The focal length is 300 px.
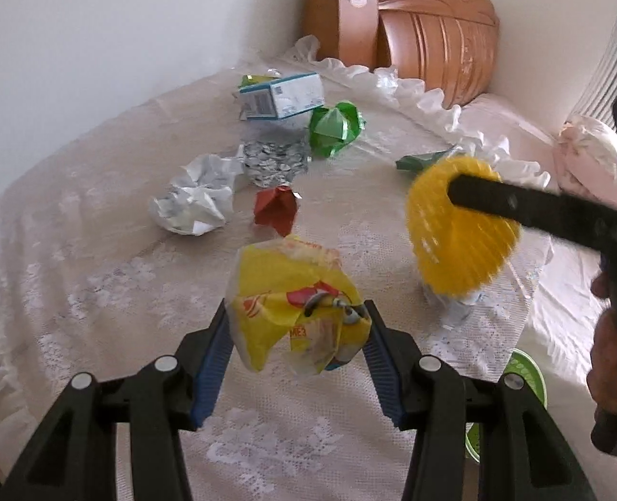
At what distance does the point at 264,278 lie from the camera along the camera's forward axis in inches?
3.84

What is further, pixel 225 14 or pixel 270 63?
pixel 270 63

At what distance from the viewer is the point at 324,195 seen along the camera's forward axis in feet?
0.93

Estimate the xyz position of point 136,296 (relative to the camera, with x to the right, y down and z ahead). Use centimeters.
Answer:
(-13.9, 3.9, 20.9)

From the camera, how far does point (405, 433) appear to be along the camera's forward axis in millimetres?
174

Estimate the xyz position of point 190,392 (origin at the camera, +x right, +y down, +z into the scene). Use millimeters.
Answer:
(-32, 40, 70)

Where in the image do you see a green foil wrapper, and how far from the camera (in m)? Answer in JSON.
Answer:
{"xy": [335, 128], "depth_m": 0.254}

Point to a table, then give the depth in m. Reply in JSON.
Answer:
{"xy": [77, 281], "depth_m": 0.204}

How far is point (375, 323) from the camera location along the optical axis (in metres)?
0.10

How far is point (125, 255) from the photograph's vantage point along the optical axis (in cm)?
22.7

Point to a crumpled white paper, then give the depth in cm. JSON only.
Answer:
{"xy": [194, 202], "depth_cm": 21.1}

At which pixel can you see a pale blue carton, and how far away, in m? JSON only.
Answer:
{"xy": [283, 94], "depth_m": 0.269}

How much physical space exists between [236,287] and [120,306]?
16.9 cm

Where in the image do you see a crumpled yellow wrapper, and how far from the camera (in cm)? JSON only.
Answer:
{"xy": [292, 310], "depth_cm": 9.1}

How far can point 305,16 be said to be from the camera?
447mm

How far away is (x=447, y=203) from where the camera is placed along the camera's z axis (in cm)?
14.7

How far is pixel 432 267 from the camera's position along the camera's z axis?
16.1 cm

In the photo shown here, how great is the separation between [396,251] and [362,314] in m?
0.17

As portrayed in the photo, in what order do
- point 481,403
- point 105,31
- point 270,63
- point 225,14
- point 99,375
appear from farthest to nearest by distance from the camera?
point 270,63 > point 225,14 > point 105,31 > point 99,375 > point 481,403

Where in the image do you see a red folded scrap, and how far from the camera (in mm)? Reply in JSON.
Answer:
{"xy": [275, 212], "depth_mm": 250}

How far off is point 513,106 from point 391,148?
65.19 inches

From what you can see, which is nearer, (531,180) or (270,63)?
(531,180)

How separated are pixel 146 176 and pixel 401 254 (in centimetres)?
27.7
